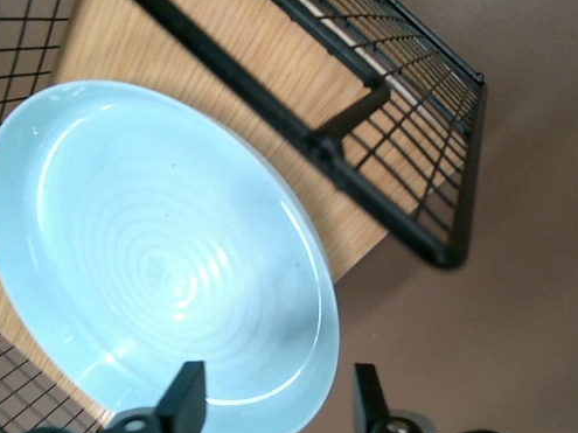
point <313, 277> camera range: 16 cm
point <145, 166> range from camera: 17 cm
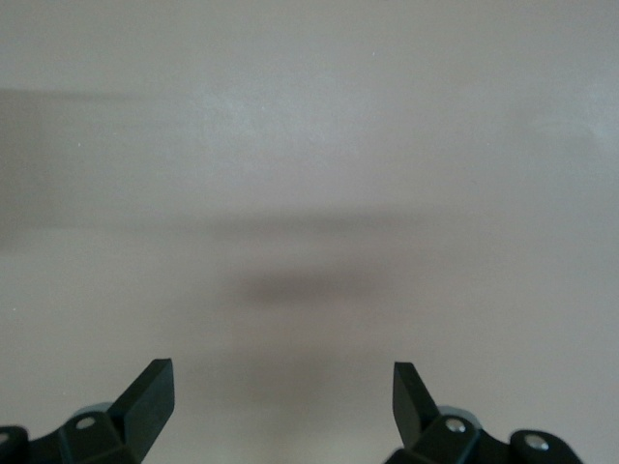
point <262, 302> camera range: 54 cm
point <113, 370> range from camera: 54 cm
